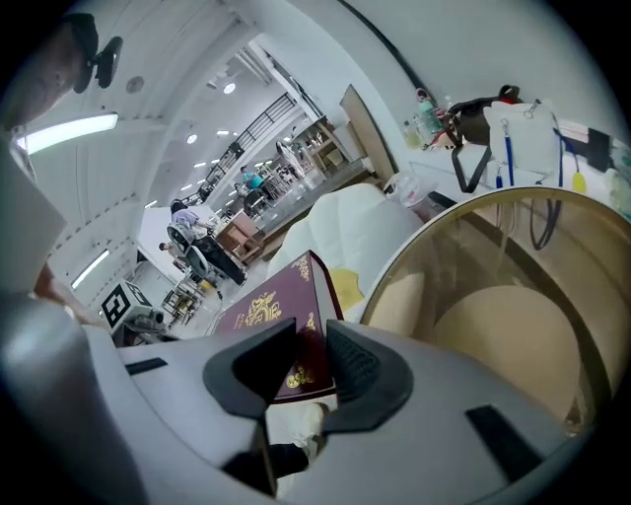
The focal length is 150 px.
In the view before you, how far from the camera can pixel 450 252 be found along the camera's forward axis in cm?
25.4

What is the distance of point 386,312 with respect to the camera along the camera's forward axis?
24.5 cm

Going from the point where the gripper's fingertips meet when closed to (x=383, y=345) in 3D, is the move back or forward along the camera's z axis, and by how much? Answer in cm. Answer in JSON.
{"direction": "back", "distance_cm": 4.3}

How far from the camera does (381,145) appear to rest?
3.615 ft

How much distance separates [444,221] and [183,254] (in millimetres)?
2672

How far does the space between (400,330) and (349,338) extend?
25.0 cm

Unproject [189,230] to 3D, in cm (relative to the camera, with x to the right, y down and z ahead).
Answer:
(-178.6, -24.4, 178.3)

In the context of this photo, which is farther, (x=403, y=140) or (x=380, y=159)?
(x=380, y=159)

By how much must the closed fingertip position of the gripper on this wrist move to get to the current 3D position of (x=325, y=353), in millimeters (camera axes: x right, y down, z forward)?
(15, 25, -11)

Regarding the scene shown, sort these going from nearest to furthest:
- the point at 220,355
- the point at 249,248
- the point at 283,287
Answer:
the point at 220,355 < the point at 283,287 < the point at 249,248

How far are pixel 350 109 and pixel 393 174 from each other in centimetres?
79.7

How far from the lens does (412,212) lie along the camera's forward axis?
0.381 m

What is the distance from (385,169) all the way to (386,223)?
1267 mm

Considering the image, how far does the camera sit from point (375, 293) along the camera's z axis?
0.245 metres

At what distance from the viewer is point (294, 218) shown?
2037 millimetres

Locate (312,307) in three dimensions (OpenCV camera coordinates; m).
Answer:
(-0.002, 0.051, 0.121)

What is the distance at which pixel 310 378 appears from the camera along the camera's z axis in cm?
9.0

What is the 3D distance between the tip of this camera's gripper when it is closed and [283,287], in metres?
0.053

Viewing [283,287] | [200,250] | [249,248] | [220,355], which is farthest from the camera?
[249,248]

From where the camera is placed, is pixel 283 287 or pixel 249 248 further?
pixel 249 248

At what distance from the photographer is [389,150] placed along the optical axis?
1.072 meters

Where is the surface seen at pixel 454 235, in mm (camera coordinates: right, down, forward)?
(292, -25, 246)

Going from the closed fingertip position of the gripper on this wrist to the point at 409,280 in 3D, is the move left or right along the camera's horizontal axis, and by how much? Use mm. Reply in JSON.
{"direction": "right", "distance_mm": 196}

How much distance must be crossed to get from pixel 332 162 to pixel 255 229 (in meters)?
1.900

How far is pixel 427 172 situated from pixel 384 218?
2.193 feet

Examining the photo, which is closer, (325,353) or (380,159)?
(325,353)

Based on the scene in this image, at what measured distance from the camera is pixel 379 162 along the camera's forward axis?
1396 mm
